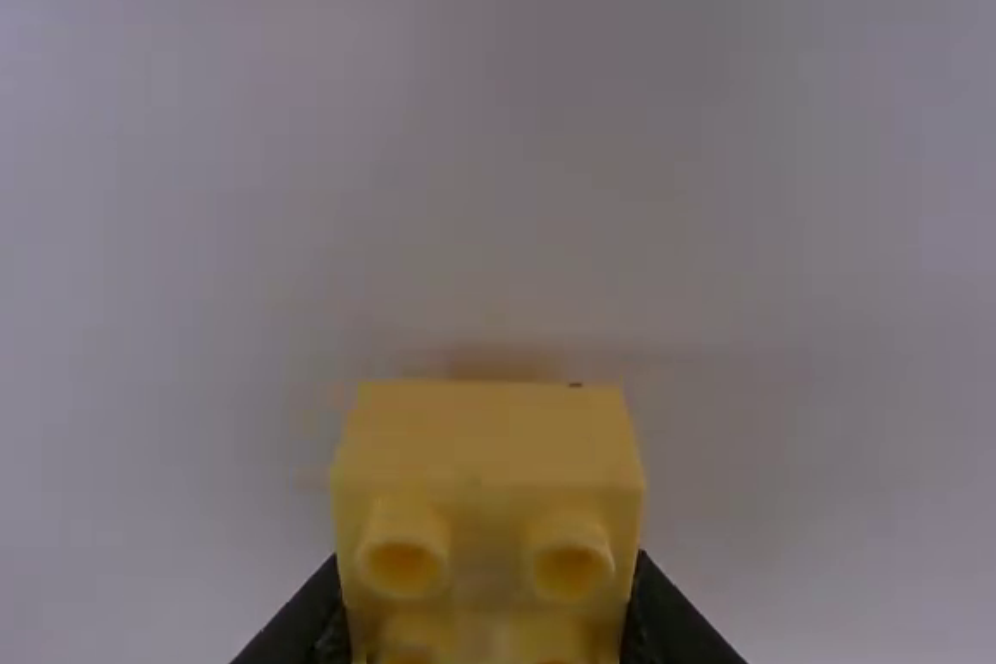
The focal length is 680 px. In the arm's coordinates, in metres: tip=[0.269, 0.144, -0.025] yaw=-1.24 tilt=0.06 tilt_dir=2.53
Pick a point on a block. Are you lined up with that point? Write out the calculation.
Block: at (487, 498)
Spot straight below the gripper: (488, 582)
Offset right in the picture ≈ 0.001 m
Offset up in the picture ≈ 0.028 m
Picture right, in the arm's axes = (cos(yaw), sin(yaw)) = (cos(-1.24), sin(-1.24)) = (0.325, -0.946)
Picture up, in the arm's axes = (-sin(yaw), cos(yaw)) = (0.946, 0.325)
Move = offset right × picture right + offset up × picture up = 0.001 × (0.325, -0.946) + 0.028 × (0.946, 0.325) = (0.027, 0.008) m
Goal = tip + move = (0.269, 0.144) + (0.027, 0.008) = (0.296, 0.152) m
Distance to move = √(0.027² + 0.008²) = 0.028 m
Lined up (within 0.02 m)? 0.028 ≥ 0.02, so no
